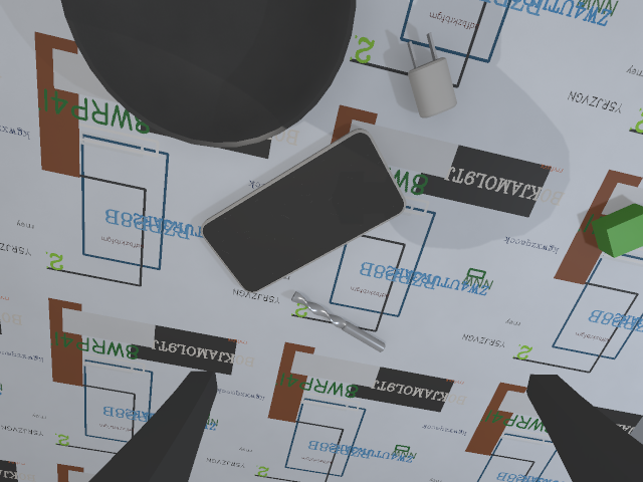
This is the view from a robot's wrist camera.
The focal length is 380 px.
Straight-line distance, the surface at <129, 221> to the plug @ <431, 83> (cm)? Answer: 24.1
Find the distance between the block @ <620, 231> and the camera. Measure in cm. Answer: 27.9
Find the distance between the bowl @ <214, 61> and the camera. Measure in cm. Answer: 24.9
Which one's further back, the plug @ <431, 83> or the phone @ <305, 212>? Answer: phone
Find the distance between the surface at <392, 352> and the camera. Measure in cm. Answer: 34.2
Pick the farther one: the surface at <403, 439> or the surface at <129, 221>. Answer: surface at <403, 439>
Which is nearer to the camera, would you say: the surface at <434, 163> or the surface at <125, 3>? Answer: surface at <125, 3>
